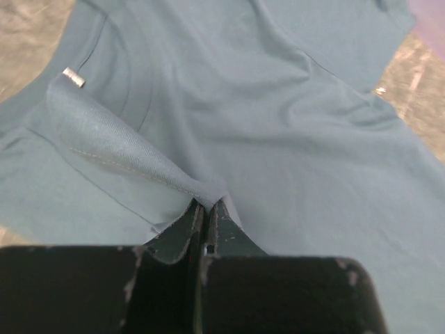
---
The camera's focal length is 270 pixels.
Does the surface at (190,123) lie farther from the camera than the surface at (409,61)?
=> No.
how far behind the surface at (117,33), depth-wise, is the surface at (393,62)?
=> Approx. 7.9cm.
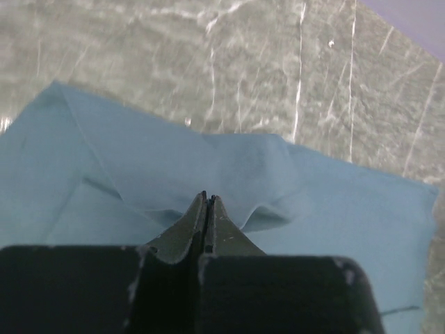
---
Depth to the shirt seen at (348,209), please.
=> Approx. 40.6cm.
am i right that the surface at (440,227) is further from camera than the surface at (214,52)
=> Yes.
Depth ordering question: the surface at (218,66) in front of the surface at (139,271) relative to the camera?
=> No.
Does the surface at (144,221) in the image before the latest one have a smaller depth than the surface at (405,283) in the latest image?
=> Yes.
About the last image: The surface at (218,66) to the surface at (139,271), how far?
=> Approx. 31.2cm.
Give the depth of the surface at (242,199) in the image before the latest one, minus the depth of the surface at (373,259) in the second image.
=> -11.9cm.
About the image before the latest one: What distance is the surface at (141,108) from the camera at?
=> Approx. 27.8cm.
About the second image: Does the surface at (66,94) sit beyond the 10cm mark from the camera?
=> Yes.
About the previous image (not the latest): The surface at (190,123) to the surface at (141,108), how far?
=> Approx. 5.3cm.
